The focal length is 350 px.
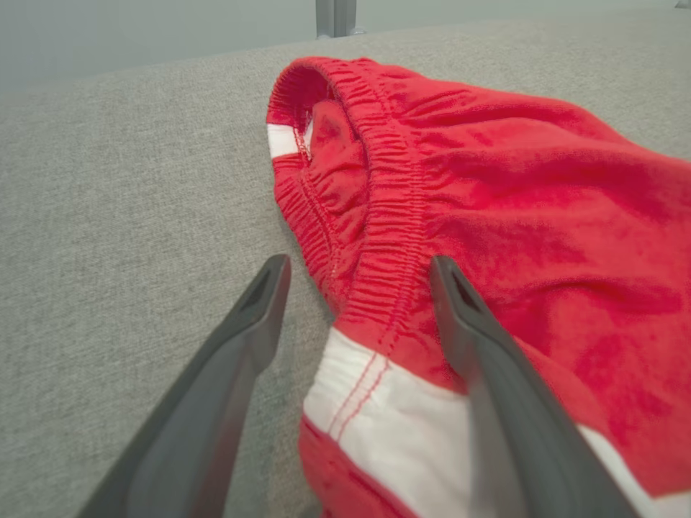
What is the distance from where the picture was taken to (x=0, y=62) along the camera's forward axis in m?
0.42

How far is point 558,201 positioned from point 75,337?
170 mm

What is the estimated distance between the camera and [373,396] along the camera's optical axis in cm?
9.0

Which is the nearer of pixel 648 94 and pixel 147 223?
pixel 147 223

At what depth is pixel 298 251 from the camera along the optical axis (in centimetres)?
14.4

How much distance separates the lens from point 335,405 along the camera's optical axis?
0.09 m

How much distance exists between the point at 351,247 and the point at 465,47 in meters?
0.24

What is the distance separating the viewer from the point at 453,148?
0.12m

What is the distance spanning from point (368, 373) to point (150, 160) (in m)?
0.15

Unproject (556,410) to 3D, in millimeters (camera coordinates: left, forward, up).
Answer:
(-37, 61, -27)

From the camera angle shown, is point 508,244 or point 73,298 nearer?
point 508,244

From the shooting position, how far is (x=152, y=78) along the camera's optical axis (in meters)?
0.23

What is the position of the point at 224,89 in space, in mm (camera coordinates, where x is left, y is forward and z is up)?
(77, 220, 109)

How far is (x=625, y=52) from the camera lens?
278 mm

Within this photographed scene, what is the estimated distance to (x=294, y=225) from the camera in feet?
0.45

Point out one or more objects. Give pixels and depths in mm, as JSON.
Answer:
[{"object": "garment", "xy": [537, 216], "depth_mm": 104}]

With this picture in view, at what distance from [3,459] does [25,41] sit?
0.56 metres

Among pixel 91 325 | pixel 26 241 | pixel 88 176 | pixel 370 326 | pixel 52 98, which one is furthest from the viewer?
pixel 52 98
